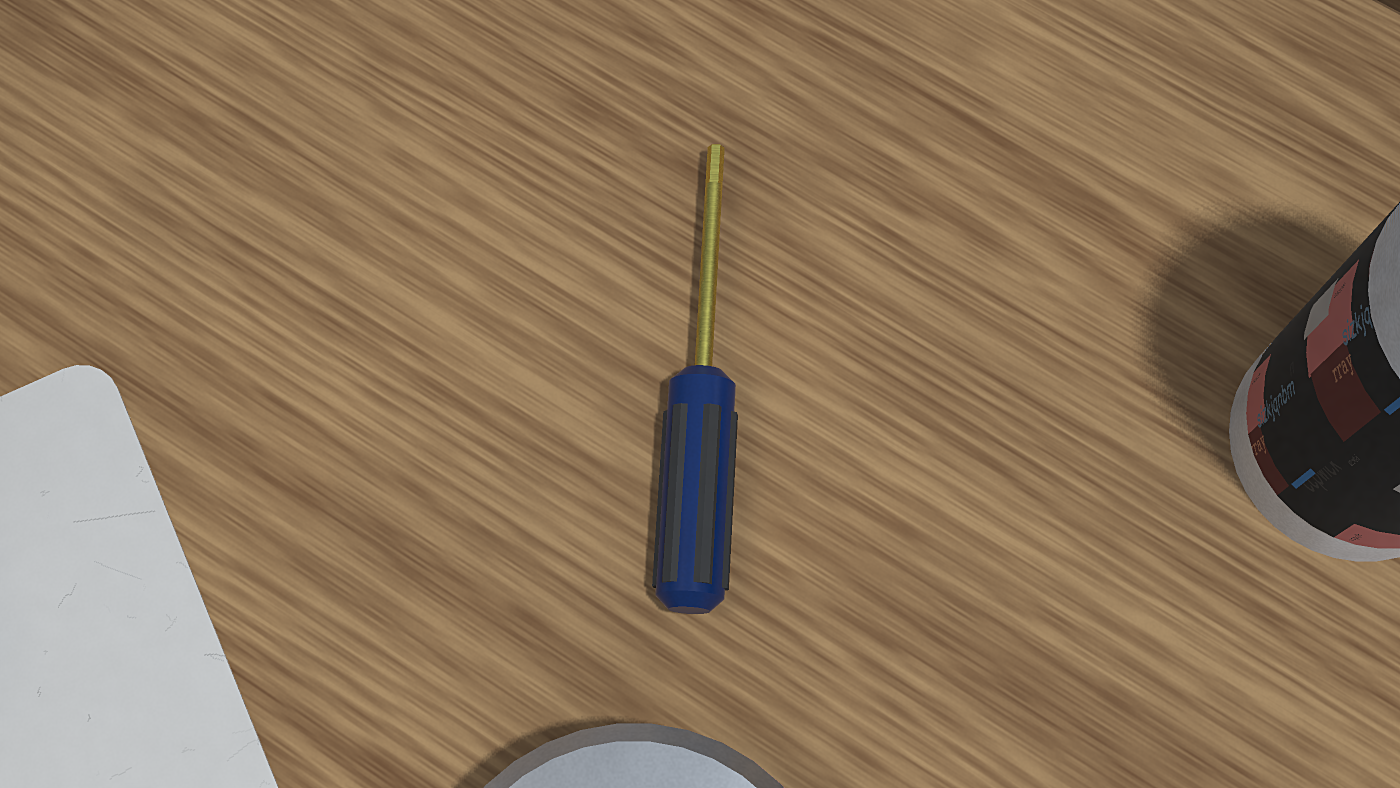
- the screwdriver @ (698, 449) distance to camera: 40cm.
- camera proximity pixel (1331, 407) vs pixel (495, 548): Pixel (1331, 407).
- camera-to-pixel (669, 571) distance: 40cm.
